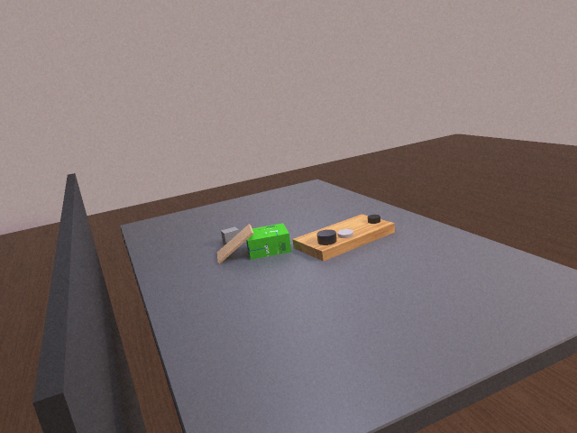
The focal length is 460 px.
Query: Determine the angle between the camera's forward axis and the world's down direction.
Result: about 72°
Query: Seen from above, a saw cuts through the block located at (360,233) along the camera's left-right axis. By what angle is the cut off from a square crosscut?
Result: about 59°
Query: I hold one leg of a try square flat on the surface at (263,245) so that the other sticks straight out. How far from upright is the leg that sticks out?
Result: about 90°
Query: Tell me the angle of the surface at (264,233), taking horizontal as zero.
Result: about 1°
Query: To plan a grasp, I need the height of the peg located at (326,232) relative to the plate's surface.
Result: about 2 centimeters
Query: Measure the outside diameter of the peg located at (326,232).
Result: about 4 centimeters
